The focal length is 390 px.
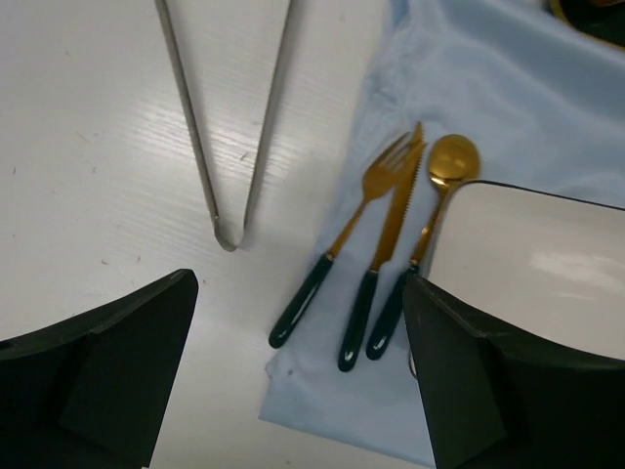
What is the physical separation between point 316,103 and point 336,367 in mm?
202

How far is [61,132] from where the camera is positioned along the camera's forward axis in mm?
273

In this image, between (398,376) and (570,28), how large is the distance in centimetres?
27.6

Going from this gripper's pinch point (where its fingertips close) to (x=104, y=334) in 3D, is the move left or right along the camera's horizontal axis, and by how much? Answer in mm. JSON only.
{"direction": "left", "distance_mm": 42}

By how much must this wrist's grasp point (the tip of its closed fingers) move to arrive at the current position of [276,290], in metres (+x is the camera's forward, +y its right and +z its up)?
(0.146, -0.021, -0.024)

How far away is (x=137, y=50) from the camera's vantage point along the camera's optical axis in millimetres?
268

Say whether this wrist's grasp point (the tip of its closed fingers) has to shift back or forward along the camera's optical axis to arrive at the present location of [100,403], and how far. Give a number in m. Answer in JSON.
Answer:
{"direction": "back", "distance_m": 0.063}

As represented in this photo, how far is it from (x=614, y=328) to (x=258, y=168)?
0.299 metres

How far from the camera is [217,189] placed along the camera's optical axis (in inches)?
11.16

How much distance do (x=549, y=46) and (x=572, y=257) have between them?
0.150 m

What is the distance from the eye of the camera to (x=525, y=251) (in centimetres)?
28.2

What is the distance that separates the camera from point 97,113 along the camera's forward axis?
0.272 m

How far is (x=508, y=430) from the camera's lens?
6.9 centimetres

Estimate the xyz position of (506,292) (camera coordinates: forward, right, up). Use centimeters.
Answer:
(28.9, 14.7, -4.1)

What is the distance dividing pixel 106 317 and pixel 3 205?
0.836ft

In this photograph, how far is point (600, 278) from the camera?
286 mm

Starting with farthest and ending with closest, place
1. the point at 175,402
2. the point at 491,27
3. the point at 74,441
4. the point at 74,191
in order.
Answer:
the point at 175,402 > the point at 74,191 > the point at 491,27 > the point at 74,441

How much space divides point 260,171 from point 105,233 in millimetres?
124

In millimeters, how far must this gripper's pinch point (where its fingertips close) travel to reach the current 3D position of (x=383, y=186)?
152

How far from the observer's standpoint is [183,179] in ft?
0.923

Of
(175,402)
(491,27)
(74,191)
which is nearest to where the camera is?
(491,27)

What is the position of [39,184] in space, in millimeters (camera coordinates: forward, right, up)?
(277, -199, 39)

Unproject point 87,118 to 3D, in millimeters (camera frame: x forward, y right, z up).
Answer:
(272, -161, 86)

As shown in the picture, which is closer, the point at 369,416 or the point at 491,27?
the point at 491,27

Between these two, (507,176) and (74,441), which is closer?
(74,441)

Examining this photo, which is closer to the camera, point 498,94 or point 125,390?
point 125,390

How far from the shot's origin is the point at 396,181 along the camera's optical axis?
28.0cm
